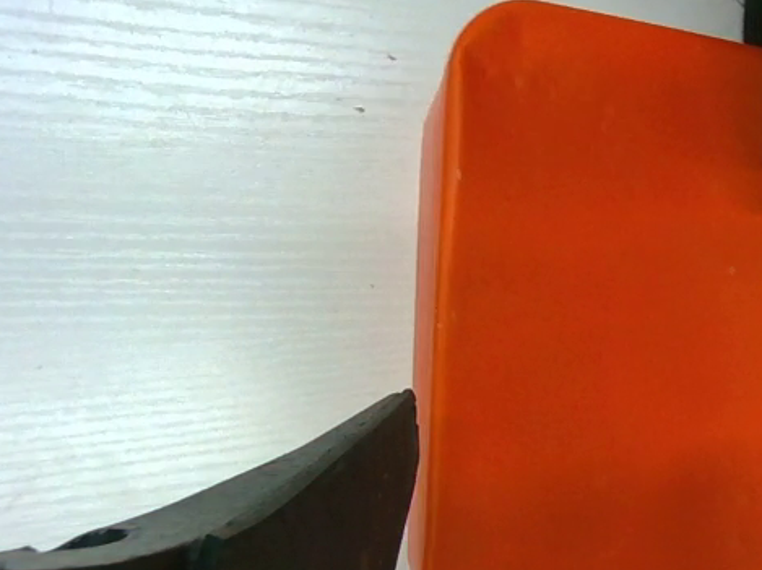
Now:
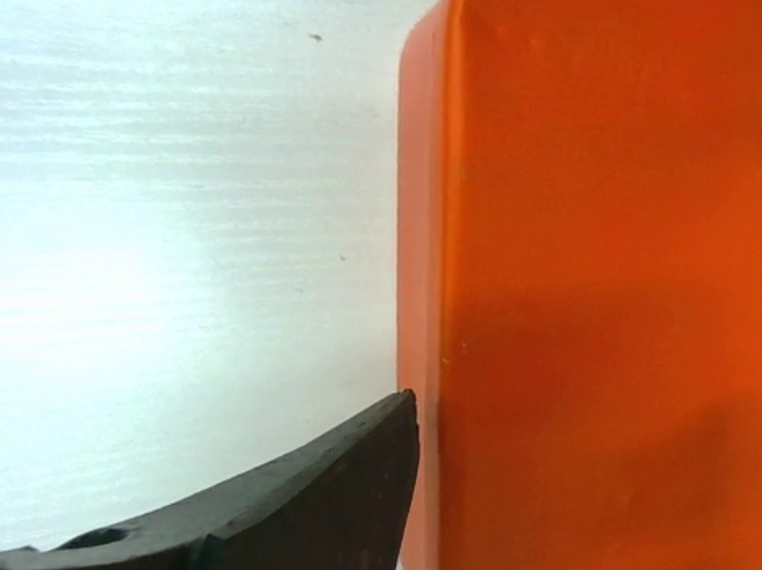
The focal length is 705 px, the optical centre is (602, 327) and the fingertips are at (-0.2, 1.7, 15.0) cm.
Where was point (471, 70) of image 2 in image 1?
[468, 100]
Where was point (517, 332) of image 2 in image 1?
[507, 333]
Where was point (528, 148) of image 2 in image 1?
[514, 165]
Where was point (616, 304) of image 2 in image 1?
[594, 309]
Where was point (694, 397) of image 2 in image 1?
[671, 401]
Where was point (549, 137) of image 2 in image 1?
[531, 156]
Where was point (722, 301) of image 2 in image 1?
[690, 309]
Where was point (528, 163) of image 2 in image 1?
[514, 177]
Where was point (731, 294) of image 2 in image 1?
[698, 303]
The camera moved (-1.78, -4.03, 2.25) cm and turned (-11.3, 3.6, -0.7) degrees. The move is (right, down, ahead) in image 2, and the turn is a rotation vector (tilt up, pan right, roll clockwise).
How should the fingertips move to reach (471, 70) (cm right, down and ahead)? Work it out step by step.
In image 1: (468, 100)
Lens distortion: small
With the camera's turn undone = (468, 100) rotated by (11.3, -3.6, 0.7) degrees = (411, -73)
Shift in y = -73 - 70 = -143 px
Pixels from centre = -73 - 327 = -400 px
Depth = (focal length * move down - pixels from centre * move ahead) / shift = (705 * (-4.03) - (-400) * 2.25) / (-143) = (-2841.15 - (-900)) / (-143) = -1941.15 / (-143) = 13.6 cm
Right of the camera = (x - centre x) * depth / focal length = (471 - 602) * 13.6 / 705 = -2.5 cm
Down from the camera = (y - centre y) * depth / focal length = (70 - 327) * 13.6 / 705 = -5.0 cm
From the fingertips = (right, down, depth) - fingertips = (-2.5, -5.0, 13.6) - (-0.2, 1.7, 15.0) = (-2.3, -6.7, -1.4) cm
If I closed now, would that point be between the fingertips? no
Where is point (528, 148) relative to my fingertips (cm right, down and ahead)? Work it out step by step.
In image 1: (514, 165)
Lens distortion: small
With the camera's turn undone = (514, 165) rotated by (11.3, -3.6, 0.7) degrees = (464, 5)
Shift in y = 5 - 148 = -143 px
Pixels from centre = 5 - 327 = -322 px
Depth = (focal length * move down - pixels from centre * move ahead) / shift = (705 * (-4.03) - (-322) * 2.25) / (-143) = (-2841.15 - (-724.5)) / (-143) = -2116.65 / (-143) = 14.8 cm
Right of the camera = (x - centre x) * depth / focal length = (528 - 602) * 14.8 / 705 = -1.6 cm
Down from the camera = (y - centre y) * depth / focal length = (148 - 327) * 14.8 / 705 = -3.8 cm
From the fingertips = (right, down, depth) - fingertips = (-1.6, -3.8, 14.8) - (-0.2, 1.7, 15.0) = (-1.4, -5.5, -0.2) cm
If I closed now, would that point be between the fingertips? no
